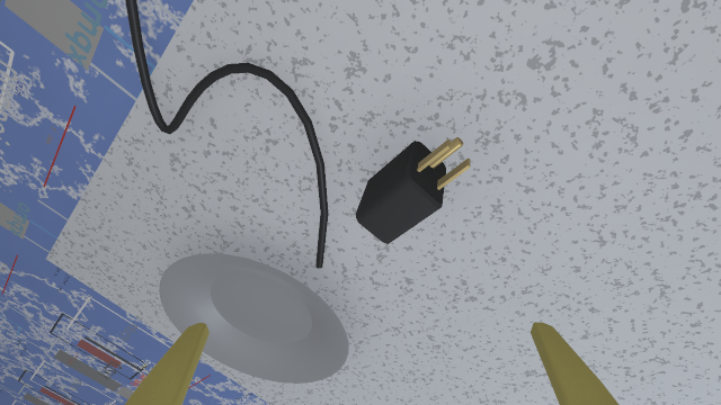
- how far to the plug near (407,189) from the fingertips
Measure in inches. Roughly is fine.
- around 3 in
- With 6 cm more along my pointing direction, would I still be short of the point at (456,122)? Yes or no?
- yes
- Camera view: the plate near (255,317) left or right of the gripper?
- left
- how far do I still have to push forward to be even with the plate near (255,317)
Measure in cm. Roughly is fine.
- around 14 cm
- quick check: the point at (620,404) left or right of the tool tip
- right
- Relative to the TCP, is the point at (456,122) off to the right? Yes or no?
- yes
